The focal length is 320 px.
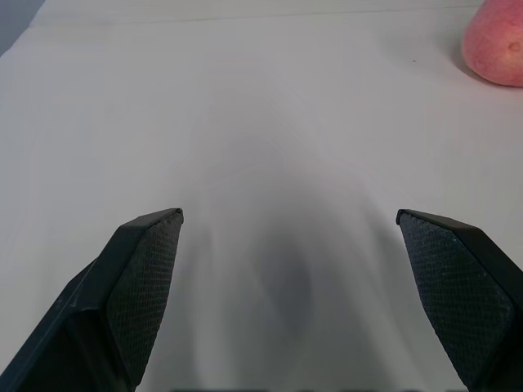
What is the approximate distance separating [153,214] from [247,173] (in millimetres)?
69

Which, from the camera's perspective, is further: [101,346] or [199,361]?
[199,361]

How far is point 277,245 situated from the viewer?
0.132m

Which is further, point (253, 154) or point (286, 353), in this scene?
point (253, 154)

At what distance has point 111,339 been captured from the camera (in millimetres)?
61

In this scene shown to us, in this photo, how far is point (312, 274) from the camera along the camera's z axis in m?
0.125

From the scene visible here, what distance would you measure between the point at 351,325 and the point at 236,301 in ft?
0.134

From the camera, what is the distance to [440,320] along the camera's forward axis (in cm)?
7.8

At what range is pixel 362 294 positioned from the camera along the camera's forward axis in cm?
11.7

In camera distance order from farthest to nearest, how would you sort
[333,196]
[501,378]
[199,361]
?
[333,196], [199,361], [501,378]

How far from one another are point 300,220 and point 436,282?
0.065m

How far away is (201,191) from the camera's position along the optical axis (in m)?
0.150

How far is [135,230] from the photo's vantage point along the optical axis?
0.247 feet

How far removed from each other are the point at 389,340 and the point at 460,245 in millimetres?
51

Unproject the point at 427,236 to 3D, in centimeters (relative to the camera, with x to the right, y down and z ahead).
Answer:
(4.4, 1.0, 8.5)

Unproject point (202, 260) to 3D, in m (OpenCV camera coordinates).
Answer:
(-0.023, 0.024, 0.127)

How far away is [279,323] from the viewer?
0.114 m

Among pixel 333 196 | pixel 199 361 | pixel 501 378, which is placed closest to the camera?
pixel 501 378

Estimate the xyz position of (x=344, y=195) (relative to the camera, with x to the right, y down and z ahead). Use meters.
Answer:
(0.038, -0.002, 0.147)

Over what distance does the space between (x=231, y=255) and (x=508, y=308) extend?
9.0 cm

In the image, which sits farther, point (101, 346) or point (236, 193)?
point (236, 193)

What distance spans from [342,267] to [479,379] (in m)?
0.063

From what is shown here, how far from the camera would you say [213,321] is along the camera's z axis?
0.112 metres
